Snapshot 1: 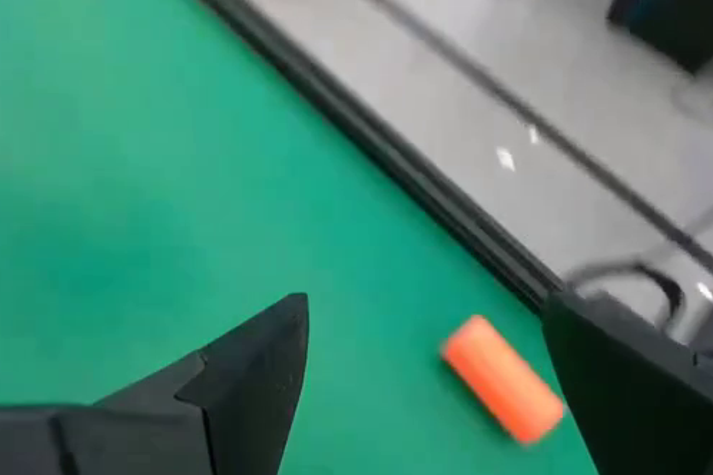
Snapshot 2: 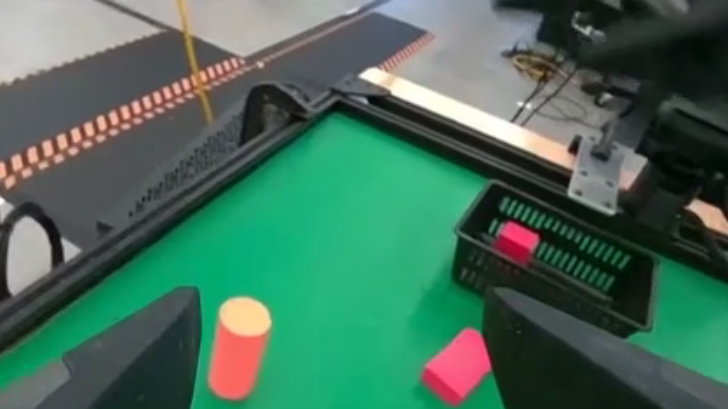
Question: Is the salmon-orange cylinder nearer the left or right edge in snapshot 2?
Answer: Left

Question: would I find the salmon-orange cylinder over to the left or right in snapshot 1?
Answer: Right

